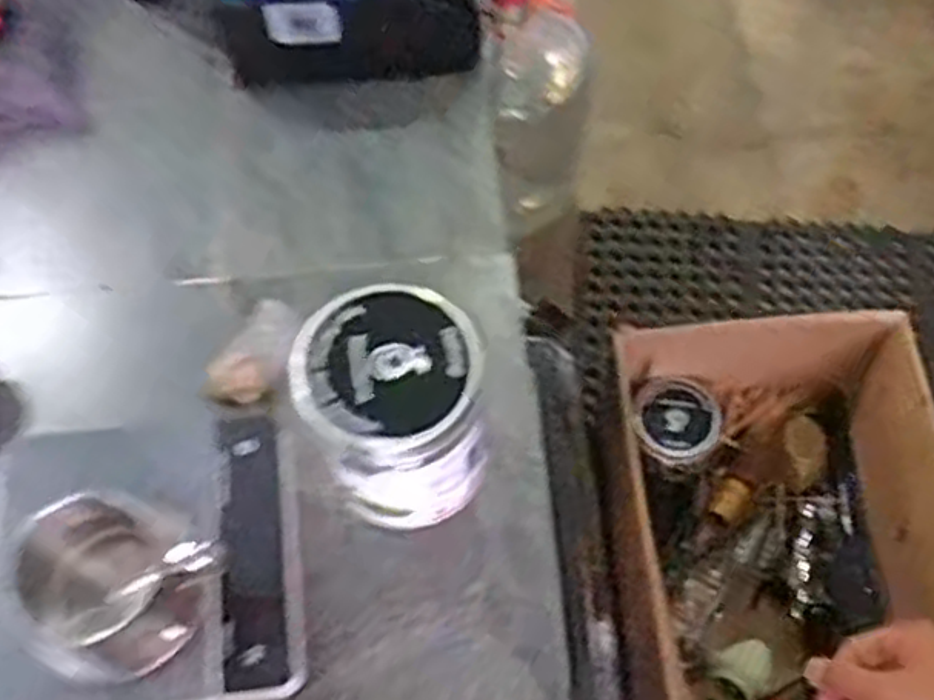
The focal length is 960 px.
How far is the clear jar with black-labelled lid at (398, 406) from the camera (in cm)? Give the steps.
Edges: (388, 283), (388, 529)
True span ≈ 13.1 cm
Span in the image = 529 - 283 = 246 px
Depth = focal length · true span / span in the image = 960 · 13.1 / 246 = 51.1 cm
